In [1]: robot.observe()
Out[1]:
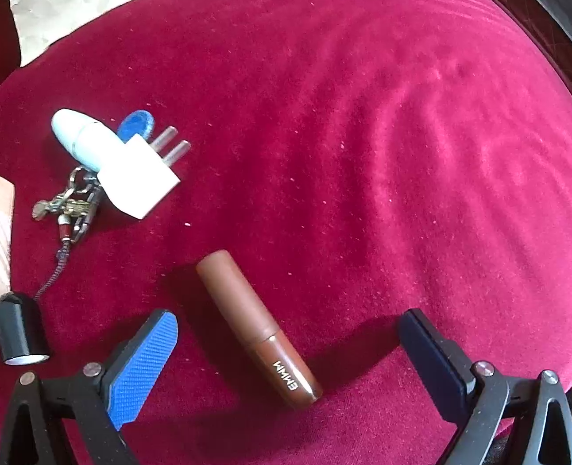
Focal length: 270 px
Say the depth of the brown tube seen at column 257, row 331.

about 9.9 cm

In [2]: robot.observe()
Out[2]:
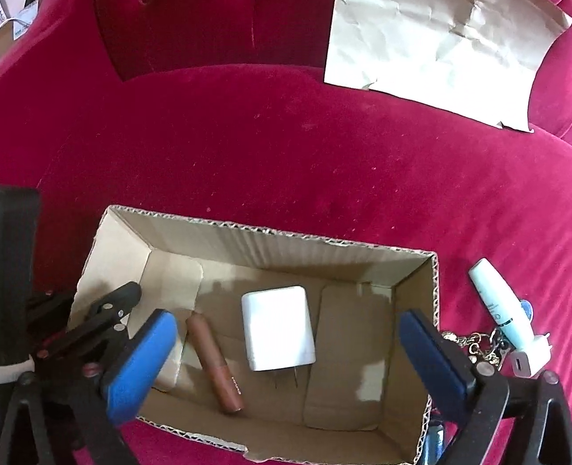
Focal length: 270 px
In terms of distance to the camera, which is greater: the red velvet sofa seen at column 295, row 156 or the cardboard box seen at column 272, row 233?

the red velvet sofa

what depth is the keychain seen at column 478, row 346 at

about 16.1 cm

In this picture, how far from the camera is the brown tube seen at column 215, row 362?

about 15.9 cm

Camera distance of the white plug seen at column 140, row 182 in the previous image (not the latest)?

about 10.6 cm

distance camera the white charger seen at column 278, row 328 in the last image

about 15.7 cm

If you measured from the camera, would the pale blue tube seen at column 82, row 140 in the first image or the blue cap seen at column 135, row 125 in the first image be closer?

the pale blue tube

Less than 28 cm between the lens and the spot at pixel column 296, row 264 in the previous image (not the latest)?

yep

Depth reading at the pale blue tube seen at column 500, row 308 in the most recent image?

about 15.8 cm

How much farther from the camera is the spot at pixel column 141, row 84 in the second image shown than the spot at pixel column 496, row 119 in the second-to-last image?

18.4 cm

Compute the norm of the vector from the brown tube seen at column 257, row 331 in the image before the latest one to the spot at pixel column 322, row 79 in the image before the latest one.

about 13.9 cm

